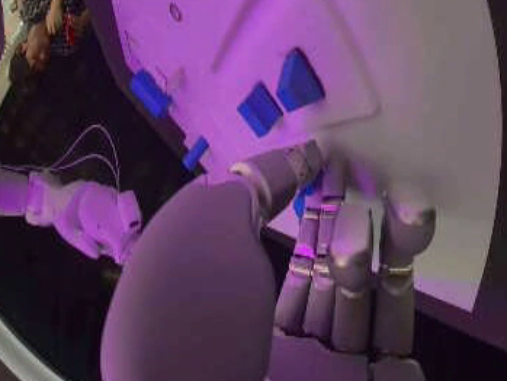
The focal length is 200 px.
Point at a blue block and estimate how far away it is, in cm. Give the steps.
Pixel: (297, 87)
Endpoints: (284, 63), (307, 103)
Apparent size = √((307 − 284)² + (103 − 63)²) = 46 px
True size ≈ 1.8 cm
Depth = focal length × true size / apparent size = 200 × 1.8 / 46 = 7.8 cm
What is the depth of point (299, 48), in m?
0.073
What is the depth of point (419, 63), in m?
0.049
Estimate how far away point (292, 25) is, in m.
0.067
